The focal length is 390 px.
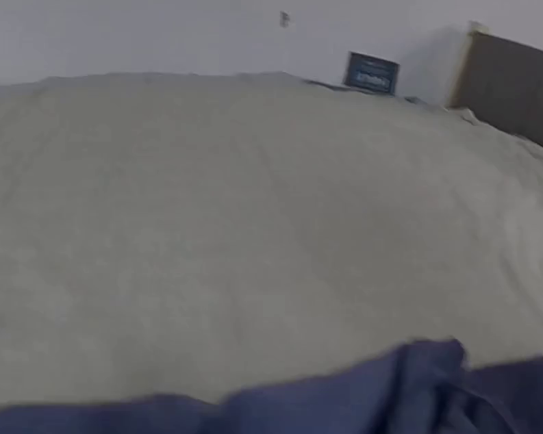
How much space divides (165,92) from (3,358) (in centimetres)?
57.1

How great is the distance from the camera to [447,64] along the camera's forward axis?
123.4cm

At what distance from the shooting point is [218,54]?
1056 mm

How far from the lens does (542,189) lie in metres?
0.597

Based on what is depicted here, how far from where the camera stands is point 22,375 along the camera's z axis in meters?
0.149

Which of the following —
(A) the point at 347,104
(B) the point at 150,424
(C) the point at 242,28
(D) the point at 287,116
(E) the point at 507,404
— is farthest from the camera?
(C) the point at 242,28

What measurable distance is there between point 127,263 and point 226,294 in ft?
0.221

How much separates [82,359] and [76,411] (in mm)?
44

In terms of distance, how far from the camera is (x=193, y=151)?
0.403m

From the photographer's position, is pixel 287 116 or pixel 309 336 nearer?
pixel 309 336

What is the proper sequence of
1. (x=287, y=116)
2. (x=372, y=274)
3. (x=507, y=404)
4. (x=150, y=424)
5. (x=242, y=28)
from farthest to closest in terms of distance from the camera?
(x=242, y=28) > (x=287, y=116) > (x=372, y=274) > (x=507, y=404) > (x=150, y=424)

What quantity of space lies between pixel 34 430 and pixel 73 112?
1.572ft

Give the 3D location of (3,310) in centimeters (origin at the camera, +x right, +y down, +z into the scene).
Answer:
(-15.1, 4.5, 18.0)

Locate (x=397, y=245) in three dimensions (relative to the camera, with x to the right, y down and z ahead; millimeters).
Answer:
(106, 21, 319)

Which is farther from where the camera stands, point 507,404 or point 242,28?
point 242,28

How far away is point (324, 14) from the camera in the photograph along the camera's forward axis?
42.33 inches

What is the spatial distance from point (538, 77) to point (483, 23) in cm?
36.1

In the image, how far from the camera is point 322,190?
1.231 ft

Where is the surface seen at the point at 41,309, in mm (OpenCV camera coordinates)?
(-128, 46, 187)

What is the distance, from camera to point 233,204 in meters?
0.321

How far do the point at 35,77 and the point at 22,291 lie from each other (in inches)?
38.78

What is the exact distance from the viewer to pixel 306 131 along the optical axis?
0.537 metres

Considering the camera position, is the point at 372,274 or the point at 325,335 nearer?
the point at 325,335
